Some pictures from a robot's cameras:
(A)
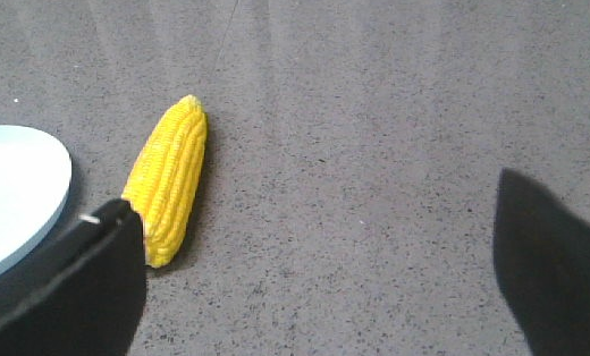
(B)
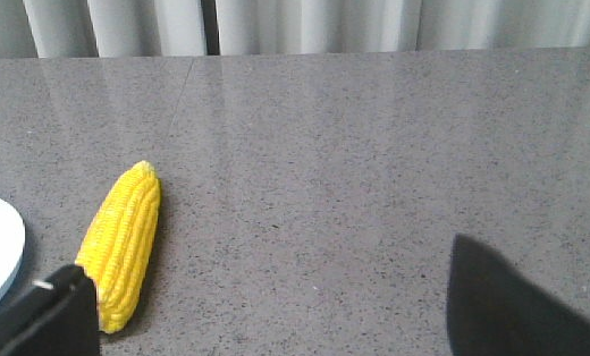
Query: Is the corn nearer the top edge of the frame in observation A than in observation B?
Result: yes
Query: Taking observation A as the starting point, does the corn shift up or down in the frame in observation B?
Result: down
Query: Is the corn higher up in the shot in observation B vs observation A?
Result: no
